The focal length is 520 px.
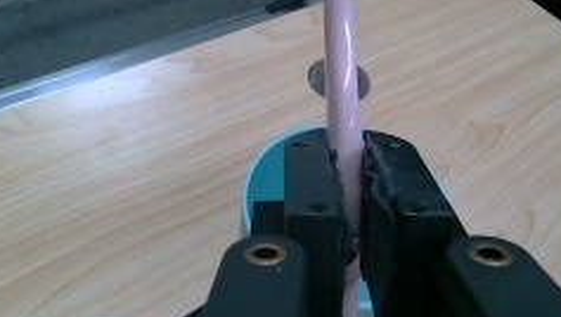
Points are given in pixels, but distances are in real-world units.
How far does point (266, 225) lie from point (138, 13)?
1.48 m

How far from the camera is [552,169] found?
0.38 meters

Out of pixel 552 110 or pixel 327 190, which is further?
pixel 552 110

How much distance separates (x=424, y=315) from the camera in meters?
0.08

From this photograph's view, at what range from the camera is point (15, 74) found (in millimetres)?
1234

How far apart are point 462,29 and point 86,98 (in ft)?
1.10

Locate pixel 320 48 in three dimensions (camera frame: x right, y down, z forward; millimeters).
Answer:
(34, -92, 431)

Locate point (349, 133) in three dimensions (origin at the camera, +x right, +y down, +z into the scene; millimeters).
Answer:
(13, -5, 97)

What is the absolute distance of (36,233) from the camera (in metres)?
0.29

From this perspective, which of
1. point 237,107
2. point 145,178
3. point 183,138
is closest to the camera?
point 145,178

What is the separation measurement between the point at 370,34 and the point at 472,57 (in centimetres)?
9.3

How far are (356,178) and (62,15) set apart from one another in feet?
4.85

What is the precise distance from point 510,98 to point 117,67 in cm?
105.7

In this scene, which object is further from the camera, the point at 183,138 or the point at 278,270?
the point at 183,138

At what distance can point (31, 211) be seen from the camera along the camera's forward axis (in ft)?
0.99

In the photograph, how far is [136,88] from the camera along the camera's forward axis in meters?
0.37

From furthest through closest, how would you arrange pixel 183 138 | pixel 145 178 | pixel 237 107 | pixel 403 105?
pixel 403 105 > pixel 237 107 > pixel 183 138 > pixel 145 178

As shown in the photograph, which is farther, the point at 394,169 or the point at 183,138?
the point at 183,138

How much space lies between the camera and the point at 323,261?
0.08 meters

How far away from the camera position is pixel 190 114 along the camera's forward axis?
1.197 feet

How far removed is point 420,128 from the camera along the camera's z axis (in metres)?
0.39

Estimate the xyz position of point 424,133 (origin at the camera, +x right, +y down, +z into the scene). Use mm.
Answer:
(109, -19, 385)

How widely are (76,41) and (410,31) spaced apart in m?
1.10
